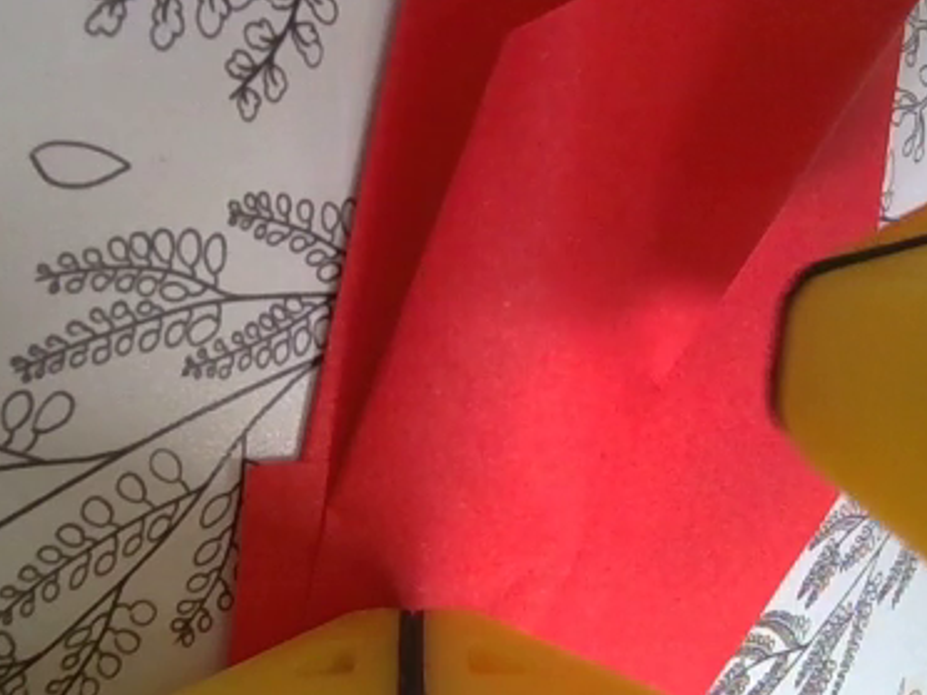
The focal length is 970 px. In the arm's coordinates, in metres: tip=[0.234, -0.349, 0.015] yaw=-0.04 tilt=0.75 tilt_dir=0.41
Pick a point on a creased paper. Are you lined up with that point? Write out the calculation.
Creased paper: pixel (606, 203)
Spot straight below the gripper: (396, 650)
Gap right in the picture ≈ 0.028 m
Gap up in the picture ≈ 0.042 m
Picture right, in the arm's axes = (cos(yaw), sin(yaw)) = (cos(-0.04), sin(-0.04)) = (0.999, -0.040)
Picture up, in the arm's axes = (-sin(yaw), cos(yaw)) = (0.040, 0.999)
Move = gap right * picture right + gap up * picture up = 0.028 * (0.999, -0.040) + 0.042 * (0.040, 0.999) = (0.030, 0.041) m
Goal = tip + move = (0.234, -0.349) + (0.030, 0.041) = (0.264, -0.308) m
Distance to move = sqrt(0.030^2 + 0.041^2) = 0.051 m
Lined up (within 0.02 m)? 0.051 >= 0.02, so no
